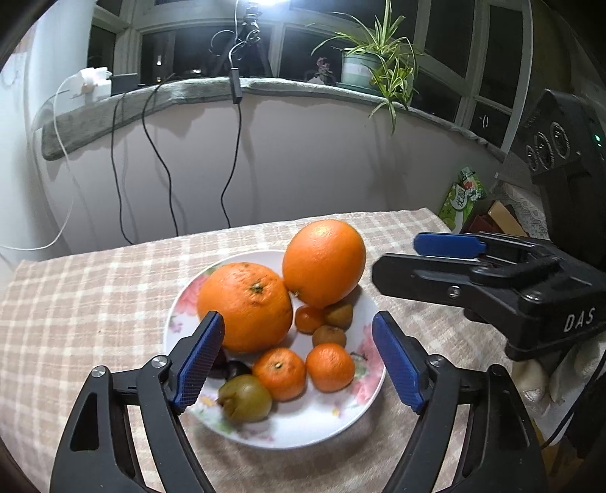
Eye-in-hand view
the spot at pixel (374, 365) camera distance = 16 centimetres.
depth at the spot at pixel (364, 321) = 19 centimetres.
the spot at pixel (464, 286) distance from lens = 7 centimetres.
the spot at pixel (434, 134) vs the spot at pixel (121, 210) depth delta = 14 centimetres.
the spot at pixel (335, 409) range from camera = 13 centimetres.
